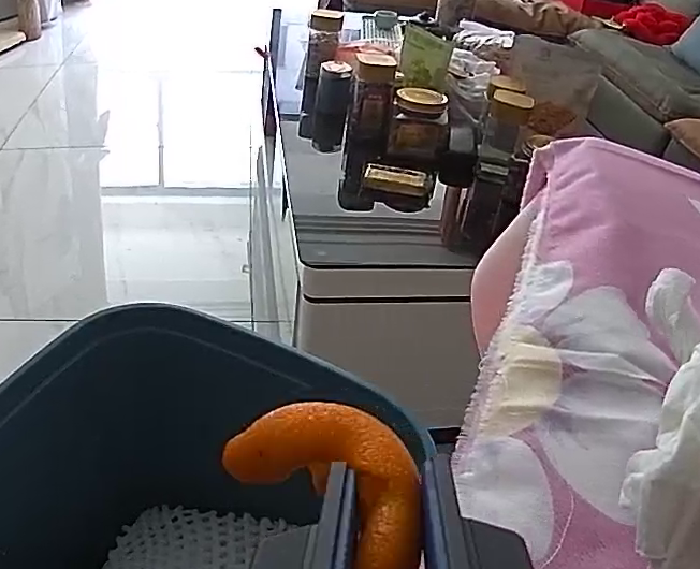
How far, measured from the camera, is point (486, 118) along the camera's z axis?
948 millimetres

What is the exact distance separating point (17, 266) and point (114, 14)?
6.680 feet

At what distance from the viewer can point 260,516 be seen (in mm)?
319

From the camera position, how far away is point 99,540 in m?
0.291

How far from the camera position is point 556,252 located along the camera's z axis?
0.288 m

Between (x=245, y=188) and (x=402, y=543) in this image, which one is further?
(x=245, y=188)

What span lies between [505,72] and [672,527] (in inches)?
40.73

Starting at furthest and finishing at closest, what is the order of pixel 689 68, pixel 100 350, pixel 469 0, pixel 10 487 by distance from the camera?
pixel 689 68 → pixel 469 0 → pixel 100 350 → pixel 10 487

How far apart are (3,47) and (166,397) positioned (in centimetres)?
259.7

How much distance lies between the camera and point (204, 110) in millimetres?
2030

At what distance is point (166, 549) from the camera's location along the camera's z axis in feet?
0.969

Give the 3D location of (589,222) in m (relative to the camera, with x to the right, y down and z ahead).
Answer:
(0.116, -0.031, 0.306)

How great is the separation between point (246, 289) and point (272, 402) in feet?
3.504

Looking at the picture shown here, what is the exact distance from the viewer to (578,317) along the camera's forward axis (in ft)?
0.804

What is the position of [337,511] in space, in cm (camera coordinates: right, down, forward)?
(-0.2, 3.5, 9.7)

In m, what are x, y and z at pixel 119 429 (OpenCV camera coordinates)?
(-0.111, 0.069, 0.299)

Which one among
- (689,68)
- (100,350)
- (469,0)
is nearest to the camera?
(100,350)

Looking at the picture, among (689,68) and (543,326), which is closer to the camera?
(543,326)

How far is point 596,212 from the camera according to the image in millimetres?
314

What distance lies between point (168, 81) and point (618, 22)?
1.639 metres

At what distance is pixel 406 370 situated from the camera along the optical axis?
0.902 metres

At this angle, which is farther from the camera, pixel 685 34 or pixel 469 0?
pixel 685 34

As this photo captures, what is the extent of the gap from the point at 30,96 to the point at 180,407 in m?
2.108
